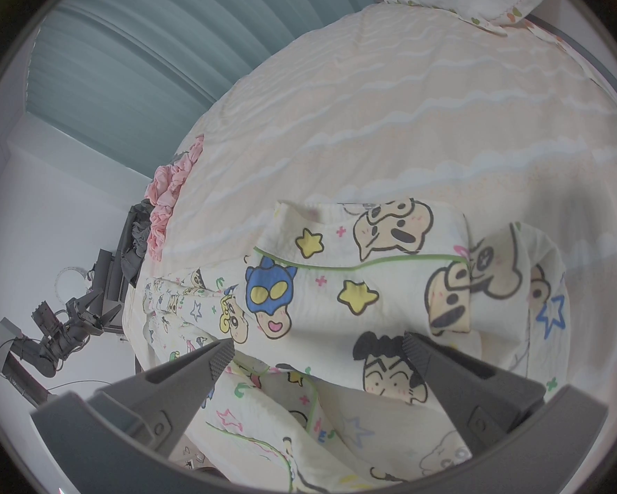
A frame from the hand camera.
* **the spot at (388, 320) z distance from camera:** 9.1 cm.
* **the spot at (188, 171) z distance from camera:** 49.4 cm.
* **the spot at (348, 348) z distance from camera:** 9.5 cm.
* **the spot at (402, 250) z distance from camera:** 9.0 cm.
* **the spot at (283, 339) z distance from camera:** 11.0 cm.
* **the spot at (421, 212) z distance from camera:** 9.0 cm.
